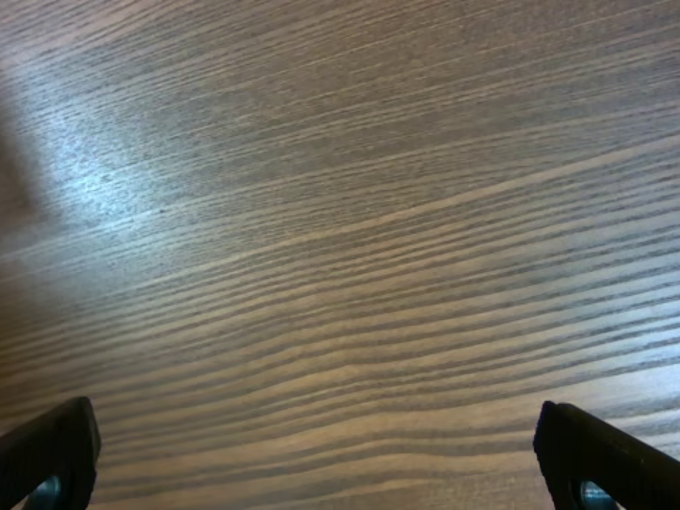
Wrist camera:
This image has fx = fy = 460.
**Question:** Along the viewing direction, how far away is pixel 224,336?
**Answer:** 24.6 cm

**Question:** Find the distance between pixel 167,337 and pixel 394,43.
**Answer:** 19.0 cm

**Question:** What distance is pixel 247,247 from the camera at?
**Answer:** 23.4 cm

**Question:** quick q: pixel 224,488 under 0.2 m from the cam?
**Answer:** no

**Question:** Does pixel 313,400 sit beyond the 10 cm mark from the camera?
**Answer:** yes

